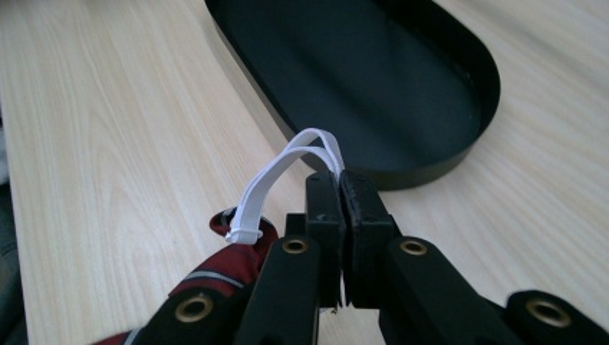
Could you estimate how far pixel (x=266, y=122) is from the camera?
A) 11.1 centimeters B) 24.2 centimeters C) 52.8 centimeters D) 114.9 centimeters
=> B
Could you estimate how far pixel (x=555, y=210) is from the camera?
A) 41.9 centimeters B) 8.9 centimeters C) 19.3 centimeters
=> C
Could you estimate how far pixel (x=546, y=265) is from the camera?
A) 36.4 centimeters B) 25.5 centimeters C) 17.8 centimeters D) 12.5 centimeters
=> C
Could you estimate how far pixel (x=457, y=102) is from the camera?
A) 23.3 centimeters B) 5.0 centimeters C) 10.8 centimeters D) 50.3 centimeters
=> A
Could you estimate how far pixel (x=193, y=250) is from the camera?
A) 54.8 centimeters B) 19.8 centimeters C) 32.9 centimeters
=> B
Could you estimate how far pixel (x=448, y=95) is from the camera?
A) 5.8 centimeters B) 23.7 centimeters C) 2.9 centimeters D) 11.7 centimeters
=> B
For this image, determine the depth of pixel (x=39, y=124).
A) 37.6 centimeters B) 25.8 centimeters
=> B
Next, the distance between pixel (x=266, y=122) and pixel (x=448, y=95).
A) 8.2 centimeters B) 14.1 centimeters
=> B
